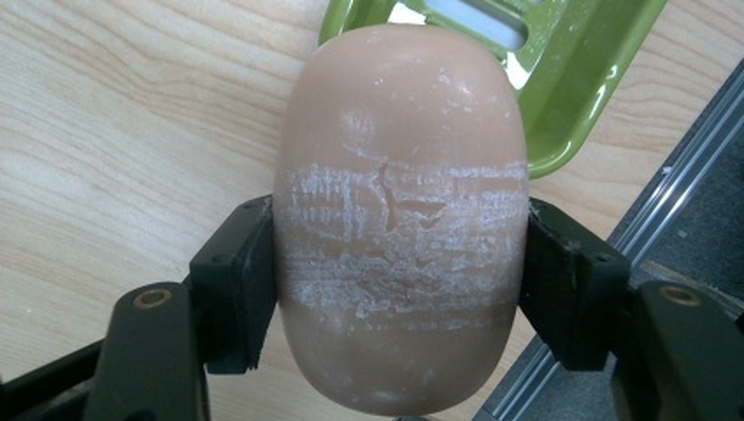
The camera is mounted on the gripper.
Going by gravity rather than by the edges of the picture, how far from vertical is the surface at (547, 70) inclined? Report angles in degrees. 61
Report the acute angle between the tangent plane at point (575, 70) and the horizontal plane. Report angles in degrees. 81
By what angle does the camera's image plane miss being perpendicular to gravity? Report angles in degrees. 18
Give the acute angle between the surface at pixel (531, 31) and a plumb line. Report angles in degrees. 85
